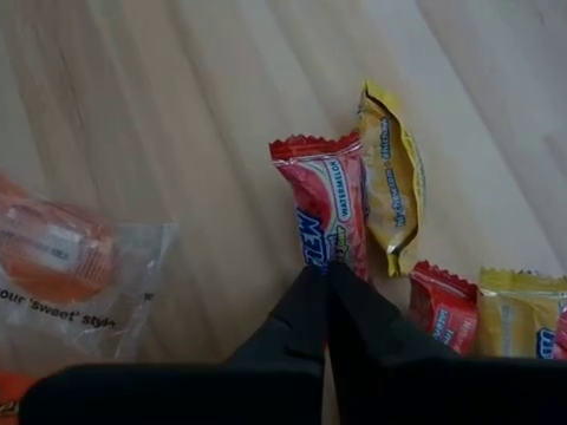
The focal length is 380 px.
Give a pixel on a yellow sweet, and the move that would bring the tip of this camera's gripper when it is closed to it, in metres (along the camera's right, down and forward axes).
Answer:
(390, 175), offset (0.022, -0.030, 0.002)

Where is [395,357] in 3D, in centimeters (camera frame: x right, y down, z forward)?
(1.7, 2.2, 5.8)

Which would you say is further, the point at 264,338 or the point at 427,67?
the point at 427,67

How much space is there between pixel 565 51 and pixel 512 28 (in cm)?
2.6

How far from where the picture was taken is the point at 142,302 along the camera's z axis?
99 millimetres

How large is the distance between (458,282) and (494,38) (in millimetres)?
106

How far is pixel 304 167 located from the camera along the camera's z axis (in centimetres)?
9.9

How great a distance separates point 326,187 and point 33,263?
0.08 metres

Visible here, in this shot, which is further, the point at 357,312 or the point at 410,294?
the point at 410,294

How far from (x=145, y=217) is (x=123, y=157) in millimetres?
19

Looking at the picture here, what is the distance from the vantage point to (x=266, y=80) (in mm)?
124

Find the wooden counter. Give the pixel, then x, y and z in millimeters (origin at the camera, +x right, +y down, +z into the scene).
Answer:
(134,130), at (-43, -24, 110)

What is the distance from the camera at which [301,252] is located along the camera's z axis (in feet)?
0.37

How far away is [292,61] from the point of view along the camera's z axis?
12.8 cm

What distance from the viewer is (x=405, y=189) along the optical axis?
0.359 feet

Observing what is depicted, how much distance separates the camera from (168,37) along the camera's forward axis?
11.9 centimetres

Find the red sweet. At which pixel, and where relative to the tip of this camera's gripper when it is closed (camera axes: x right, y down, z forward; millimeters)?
[326,221], offset (3, -17, -8)

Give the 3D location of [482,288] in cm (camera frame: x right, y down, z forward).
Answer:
(5.4, 2.1, 10.5)

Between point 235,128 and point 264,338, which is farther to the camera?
point 235,128

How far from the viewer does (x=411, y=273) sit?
0.356ft
